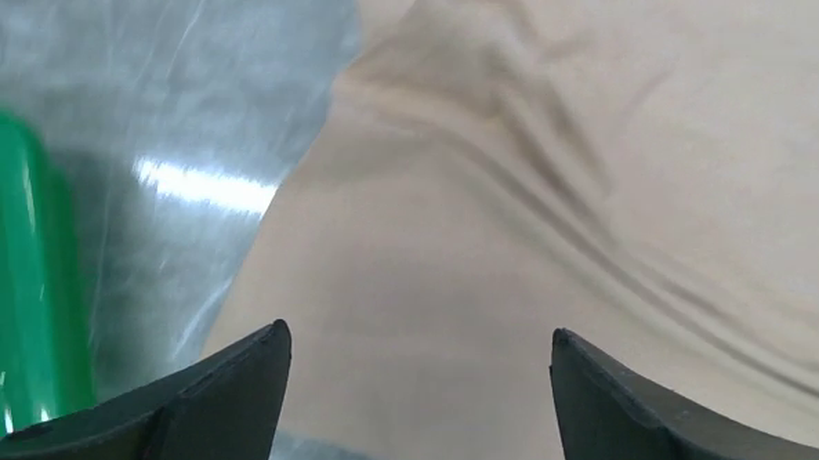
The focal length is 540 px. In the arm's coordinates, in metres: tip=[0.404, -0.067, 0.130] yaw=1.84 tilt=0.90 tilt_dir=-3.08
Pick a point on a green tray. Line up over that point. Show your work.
Green tray: pixel (47, 384)
Going straight down, the gripper lands at: (368, 307)
Error right in the picture ~ -0.114 m
Error up in the picture ~ -0.021 m
Picture right, in the arm's axes = (cos(yaw), sin(yaw)) = (cos(1.84), sin(1.84)) = (-0.266, 0.964)
Picture up, in the arm's axes = (-sin(yaw), cos(yaw)) = (-0.964, -0.266)
Move = error right * picture right + error up * picture up = -0.114 * (-0.266, 0.964) + (-0.021) * (-0.964, -0.266) = (0.051, -0.104) m
Target = tip + move = (0.404, -0.067) + (0.051, -0.104) = (0.455, -0.171) m
Length of the move = sqrt(0.051**2 + (-0.104)**2) = 0.116 m
Lined up to begin with (within 0.02 m)? 0.116 >= 0.02, so no
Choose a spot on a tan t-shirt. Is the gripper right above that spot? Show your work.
Tan t-shirt: pixel (615, 140)
Going straight down, the gripper lands at: (368, 307)
Error right in the picture ~ 0.131 m
Error up in the picture ~ 0.090 m
Picture right, in the arm's axes = (cos(yaw), sin(yaw)) = (cos(1.84), sin(1.84)) = (-0.266, 0.964)
Picture up, in the arm's axes = (-sin(yaw), cos(yaw)) = (-0.964, -0.266)
Move = error right * picture right + error up * picture up = 0.131 * (-0.266, 0.964) + 0.090 * (-0.964, -0.266) = (-0.122, 0.102) m
Target = tip + move = (0.404, -0.067) + (-0.122, 0.102) = (0.282, 0.035) m
Length of the move = sqrt((-0.122)**2 + 0.102**2) = 0.159 m
Lined up (within 0.02 m)? 0.159 >= 0.02, so no
